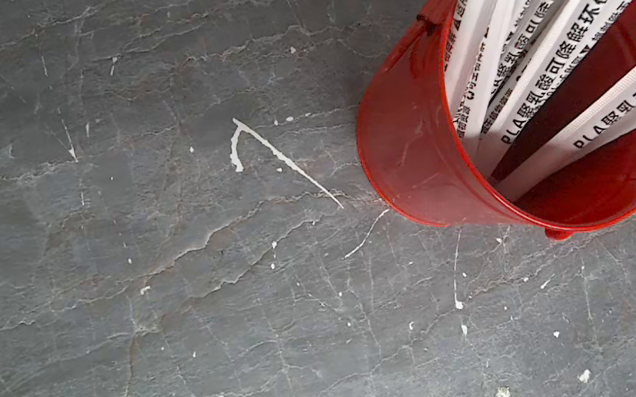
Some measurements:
Q1. Which is closer to the camera if you compare pixel <536, 60> and pixel <425, 235>?
a. pixel <536, 60>
b. pixel <425, 235>
A1. a

Q2. Depth of pixel <592, 141> from the viewer?
a. 0.106 m
b. 0.185 m
c. 0.321 m
d. 0.061 m
A2. b

Q3. Estimate depth: pixel <439, 360>.
a. 0.279 m
b. 0.133 m
c. 0.584 m
A3. a

